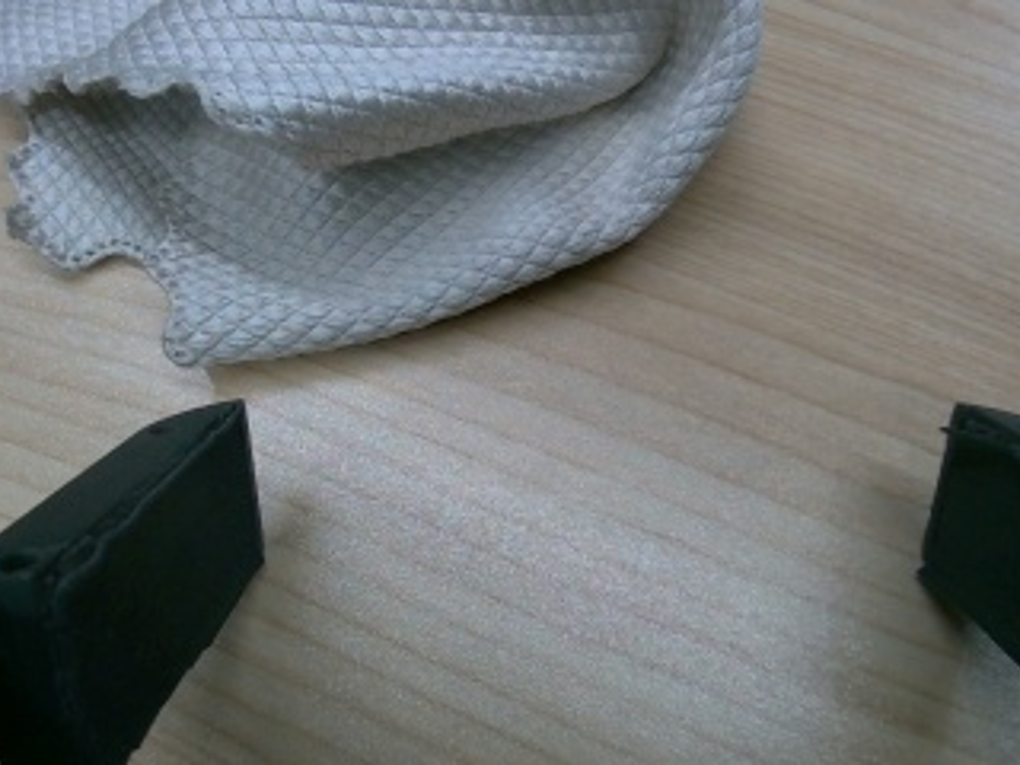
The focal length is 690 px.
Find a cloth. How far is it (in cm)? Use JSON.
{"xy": [364, 145], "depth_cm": 9.8}
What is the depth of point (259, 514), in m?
0.096
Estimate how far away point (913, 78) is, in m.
0.138
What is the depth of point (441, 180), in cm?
11.7
